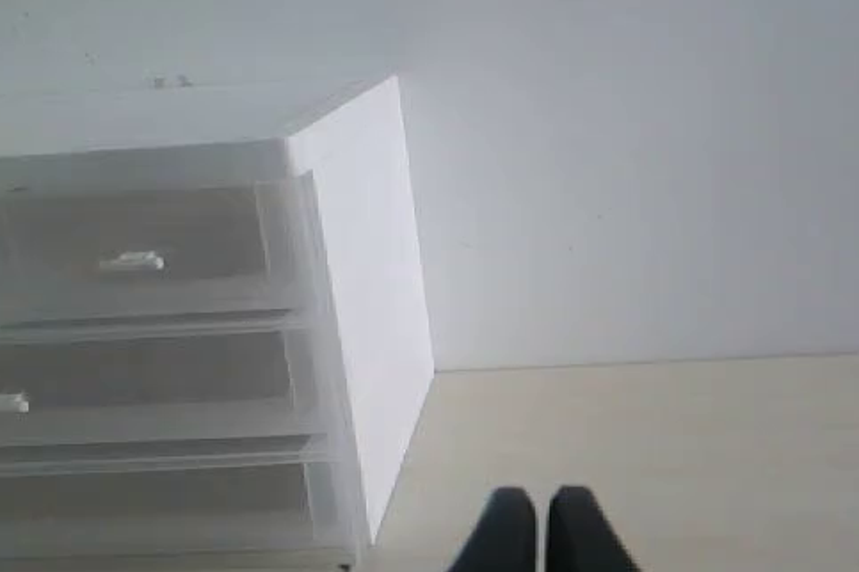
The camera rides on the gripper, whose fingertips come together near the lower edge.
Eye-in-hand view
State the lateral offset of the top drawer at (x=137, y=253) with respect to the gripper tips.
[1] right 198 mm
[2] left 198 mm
2
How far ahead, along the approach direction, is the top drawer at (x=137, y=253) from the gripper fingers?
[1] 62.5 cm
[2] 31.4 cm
2
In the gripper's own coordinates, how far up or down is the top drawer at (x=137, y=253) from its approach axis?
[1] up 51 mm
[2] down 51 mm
2
